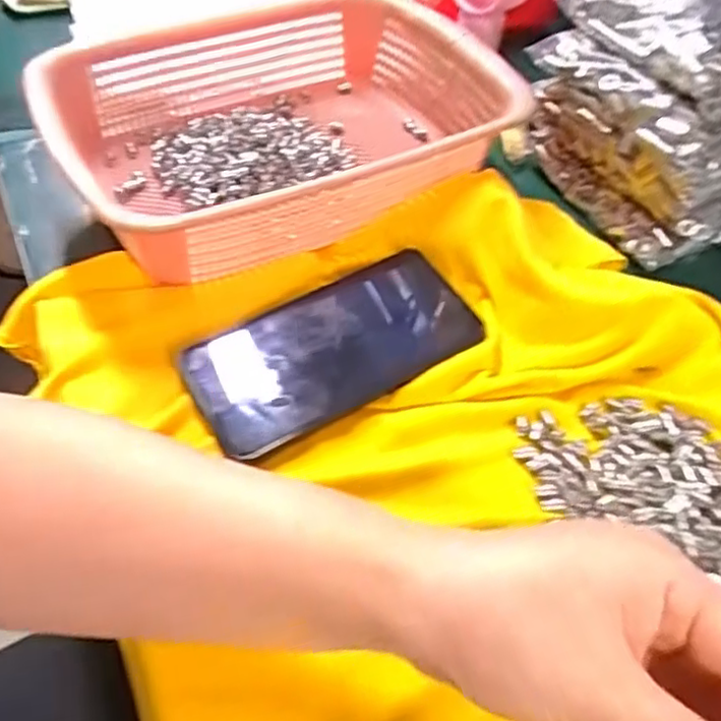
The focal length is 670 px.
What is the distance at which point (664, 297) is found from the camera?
392mm

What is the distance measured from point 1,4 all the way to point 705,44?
0.624 m

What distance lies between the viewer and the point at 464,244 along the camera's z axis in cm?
40.7

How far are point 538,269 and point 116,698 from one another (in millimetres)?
363

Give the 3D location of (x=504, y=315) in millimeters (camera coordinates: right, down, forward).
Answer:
(85, -27, 402)

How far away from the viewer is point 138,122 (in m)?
0.494

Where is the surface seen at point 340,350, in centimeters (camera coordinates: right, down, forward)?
(-1.1, -0.6, 36.9)

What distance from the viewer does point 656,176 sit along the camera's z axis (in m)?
0.415

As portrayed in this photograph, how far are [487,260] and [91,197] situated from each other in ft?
0.738

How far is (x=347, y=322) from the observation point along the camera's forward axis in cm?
37.7

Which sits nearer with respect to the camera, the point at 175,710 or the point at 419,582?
the point at 419,582

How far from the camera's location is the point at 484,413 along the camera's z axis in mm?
367

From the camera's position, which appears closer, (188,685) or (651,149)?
(188,685)

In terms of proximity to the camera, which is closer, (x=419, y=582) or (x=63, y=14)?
(x=419, y=582)

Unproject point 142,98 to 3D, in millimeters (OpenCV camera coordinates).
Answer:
(-162, -196, 490)

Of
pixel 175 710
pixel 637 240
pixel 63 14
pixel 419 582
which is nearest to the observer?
pixel 419 582

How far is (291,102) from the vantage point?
534 millimetres

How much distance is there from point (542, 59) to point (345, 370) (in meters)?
0.262

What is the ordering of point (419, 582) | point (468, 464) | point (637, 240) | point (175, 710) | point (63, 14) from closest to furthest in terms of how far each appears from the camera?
point (419, 582) < point (175, 710) < point (468, 464) < point (637, 240) < point (63, 14)

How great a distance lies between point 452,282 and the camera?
0.413 m

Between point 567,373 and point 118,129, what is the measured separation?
0.361m

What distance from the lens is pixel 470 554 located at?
0.675 ft

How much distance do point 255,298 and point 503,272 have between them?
14.6 cm
